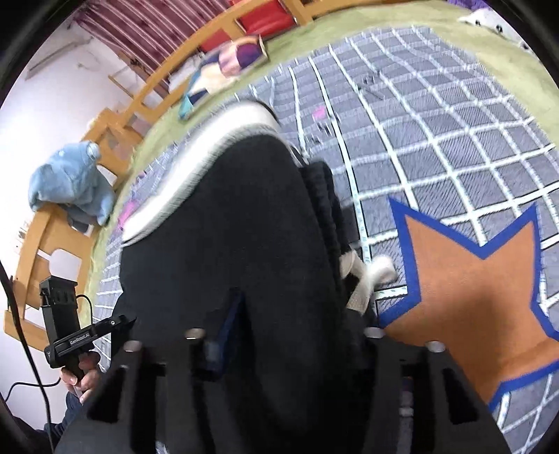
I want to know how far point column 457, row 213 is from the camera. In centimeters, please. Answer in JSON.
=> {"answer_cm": 11.4}
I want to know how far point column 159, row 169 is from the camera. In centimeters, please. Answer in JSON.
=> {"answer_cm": 49.5}
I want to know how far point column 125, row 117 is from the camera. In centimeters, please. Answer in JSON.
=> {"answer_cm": 84.5}
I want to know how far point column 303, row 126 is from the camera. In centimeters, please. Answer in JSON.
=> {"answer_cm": 23.8}
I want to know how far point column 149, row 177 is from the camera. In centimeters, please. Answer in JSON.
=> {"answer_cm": 52.7}
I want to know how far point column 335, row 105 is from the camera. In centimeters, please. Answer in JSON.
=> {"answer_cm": 22.4}
